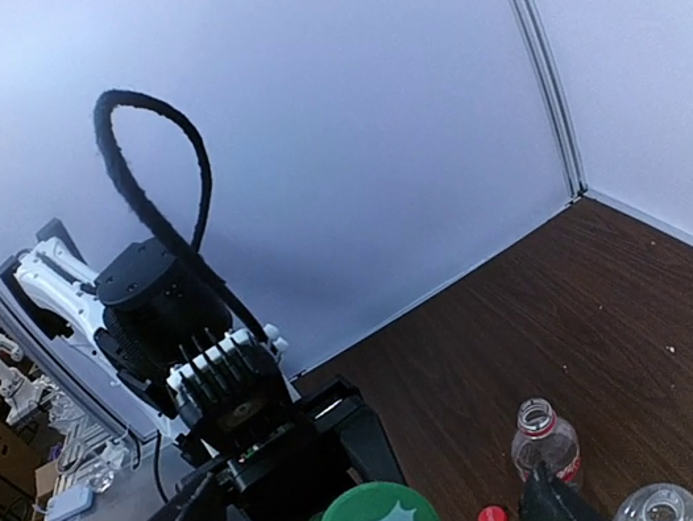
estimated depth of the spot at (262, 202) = 66.0 centimetres.
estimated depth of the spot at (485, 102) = 69.8 centimetres.
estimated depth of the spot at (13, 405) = 105.8 centimetres.
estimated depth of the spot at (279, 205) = 67.0 centimetres.
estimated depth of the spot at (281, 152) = 64.1 centimetres.
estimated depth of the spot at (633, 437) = 38.7 centimetres.
